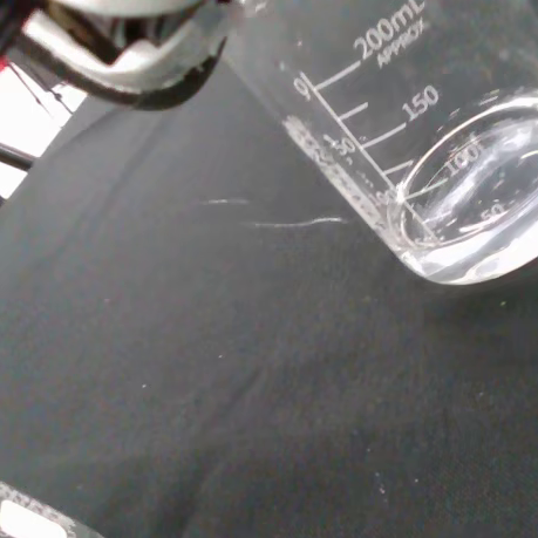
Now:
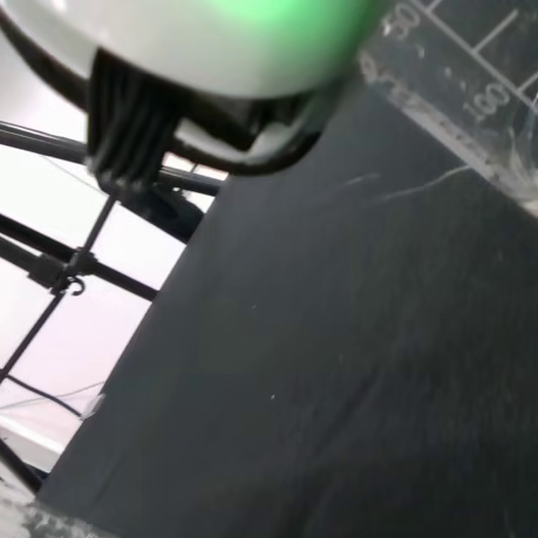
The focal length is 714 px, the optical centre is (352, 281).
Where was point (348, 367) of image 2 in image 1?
[230, 366]
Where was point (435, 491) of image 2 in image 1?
[320, 461]
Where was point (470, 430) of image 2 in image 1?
[347, 420]
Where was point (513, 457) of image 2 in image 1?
[382, 439]
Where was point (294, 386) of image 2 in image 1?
[170, 377]
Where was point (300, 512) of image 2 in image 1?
[191, 479]
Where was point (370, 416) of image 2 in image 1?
[256, 406]
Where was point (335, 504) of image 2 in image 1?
[227, 472]
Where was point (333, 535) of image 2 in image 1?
[228, 494]
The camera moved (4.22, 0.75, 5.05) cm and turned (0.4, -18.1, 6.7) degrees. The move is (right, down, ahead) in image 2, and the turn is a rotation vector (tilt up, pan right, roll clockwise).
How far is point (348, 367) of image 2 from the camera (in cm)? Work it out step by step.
Same point in image 1: (230, 366)
Lens distortion: small
Corrected for the turn = (230, 366) rotated by (-0.4, 18.1, -6.7) degrees = (468, 371)
Parallax in x = 468 - 348 = 120 px
Pixels from centre = 468 - 352 = 116 px
Depth = (focal length · move right - pixels from centre · move ahead) / parallax = (714 · 4.22 - 116 · 5.05) / 120 = (3013.08 - 585.8) / 120 = 2427.28 / 120 = 20.2 cm
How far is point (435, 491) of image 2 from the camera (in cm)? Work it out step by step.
Same point in image 1: (320, 461)
Lens distortion: small
Corrected for the turn = (320, 461) rotated by (-0.4, 18.1, -6.7) degrees = (573, 463)
Parallax in x = 573 - 435 = 138 px
Pixels from centre = 573 - 352 = 221 px
Depth = (focal length · move right - pixels from centre · move ahead) / parallax = (714 · 4.22 - 221 · 5.05) / 138 = (3013.08 - 1116.05) / 138 = 1897.03 / 138 = 13.7 cm
